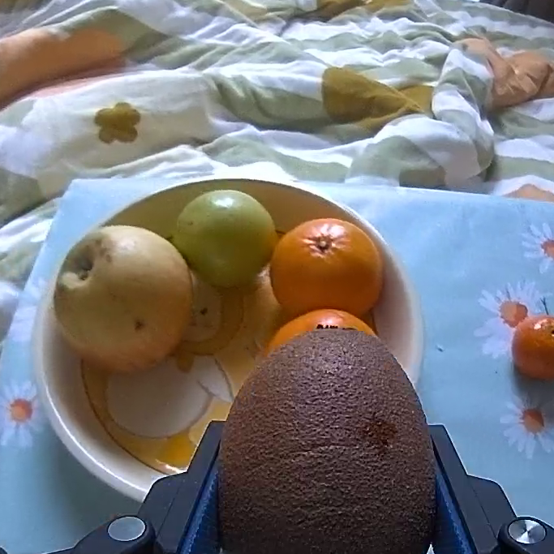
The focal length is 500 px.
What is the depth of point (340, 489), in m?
0.09
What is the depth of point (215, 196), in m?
0.26
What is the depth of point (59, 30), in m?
0.63
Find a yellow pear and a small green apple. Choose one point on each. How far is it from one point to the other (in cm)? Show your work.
Yellow pear: pixel (126, 299), depth ≈ 20.9 cm
Small green apple: pixel (225, 238), depth ≈ 25.1 cm
Difference in the image plane ≈ 4.9 cm
Depth difference = 25.1 - 20.9 = 4.2 cm
Straight-line distance = √(difference in the image plane² + depth difference²) = √(4.9² + 4.2²) = 6.5 cm
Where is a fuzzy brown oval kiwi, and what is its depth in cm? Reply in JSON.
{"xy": [328, 474], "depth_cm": 9.0}
